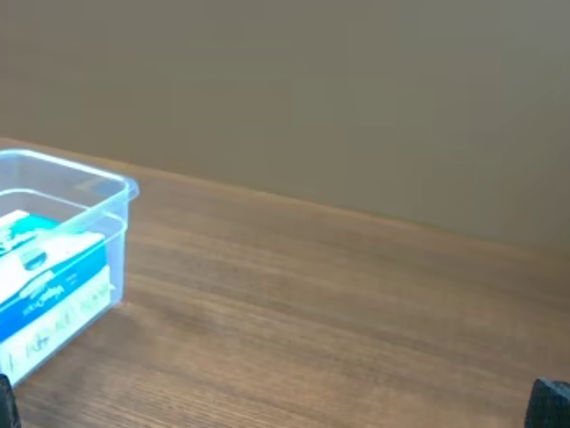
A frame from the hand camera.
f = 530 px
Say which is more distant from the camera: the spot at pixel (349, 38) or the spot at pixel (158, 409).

The spot at pixel (349, 38).

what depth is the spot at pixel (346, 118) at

58.8 cm.

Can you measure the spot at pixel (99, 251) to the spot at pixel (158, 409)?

11.9 cm.

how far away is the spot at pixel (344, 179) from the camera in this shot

62.1 cm.

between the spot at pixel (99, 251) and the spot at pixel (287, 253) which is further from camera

The spot at pixel (287, 253).

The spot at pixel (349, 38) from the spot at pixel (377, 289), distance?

25.9 cm.

